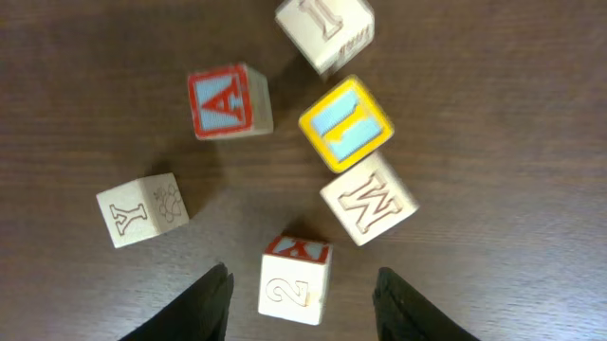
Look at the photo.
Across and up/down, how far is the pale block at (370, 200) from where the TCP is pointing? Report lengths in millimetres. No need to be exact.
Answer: 29 right, then 5 up
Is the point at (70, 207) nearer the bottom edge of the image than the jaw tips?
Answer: no
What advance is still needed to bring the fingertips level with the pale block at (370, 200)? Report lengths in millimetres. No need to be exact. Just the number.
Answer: 42
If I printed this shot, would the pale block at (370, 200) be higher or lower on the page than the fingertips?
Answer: higher
